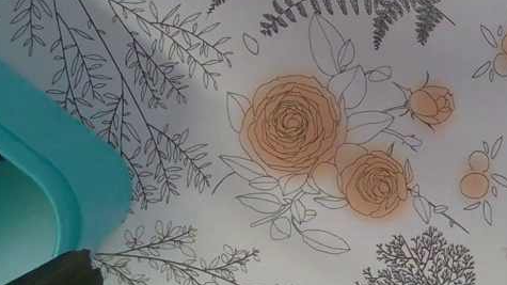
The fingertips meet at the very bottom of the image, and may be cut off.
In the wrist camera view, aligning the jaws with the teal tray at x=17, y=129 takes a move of 8.2 centimetres left and 1.4 centimetres up.
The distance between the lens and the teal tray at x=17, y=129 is 12.3 centimetres.
